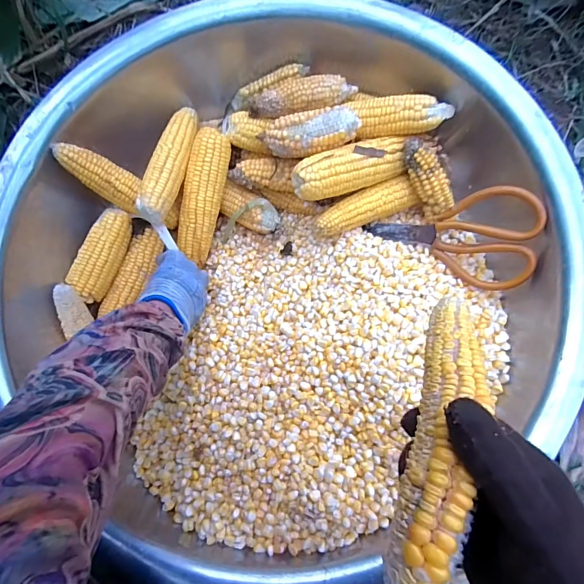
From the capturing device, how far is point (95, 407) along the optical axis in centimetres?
22.8

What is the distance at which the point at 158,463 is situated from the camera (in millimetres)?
425

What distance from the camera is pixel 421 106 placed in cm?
45.5

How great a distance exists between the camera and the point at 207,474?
1.294 ft

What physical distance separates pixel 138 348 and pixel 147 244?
0.258 metres

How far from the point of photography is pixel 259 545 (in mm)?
370

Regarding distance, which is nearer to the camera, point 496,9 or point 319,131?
point 319,131

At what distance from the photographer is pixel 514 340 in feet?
1.422

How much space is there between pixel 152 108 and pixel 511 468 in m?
0.574

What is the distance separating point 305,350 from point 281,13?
0.402m

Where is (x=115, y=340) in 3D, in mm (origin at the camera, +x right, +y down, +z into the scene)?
(-138, 38, 288)

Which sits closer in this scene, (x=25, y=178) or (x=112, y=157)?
(x=25, y=178)

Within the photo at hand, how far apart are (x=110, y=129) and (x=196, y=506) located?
0.477 metres

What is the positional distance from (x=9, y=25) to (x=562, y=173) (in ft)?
2.956

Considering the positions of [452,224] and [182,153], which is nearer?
[452,224]

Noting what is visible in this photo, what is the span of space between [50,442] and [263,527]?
257 mm

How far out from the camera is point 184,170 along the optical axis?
0.506 m

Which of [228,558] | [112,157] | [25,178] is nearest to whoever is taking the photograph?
[228,558]

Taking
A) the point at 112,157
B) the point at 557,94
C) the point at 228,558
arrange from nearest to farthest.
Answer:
the point at 228,558 < the point at 112,157 < the point at 557,94

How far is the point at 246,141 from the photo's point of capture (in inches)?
20.61

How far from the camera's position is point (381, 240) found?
486mm

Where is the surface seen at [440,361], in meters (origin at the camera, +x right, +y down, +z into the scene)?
(0.082, 0.039, 0.210)

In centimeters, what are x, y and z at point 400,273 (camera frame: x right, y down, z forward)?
(13.0, -2.2, 45.5)
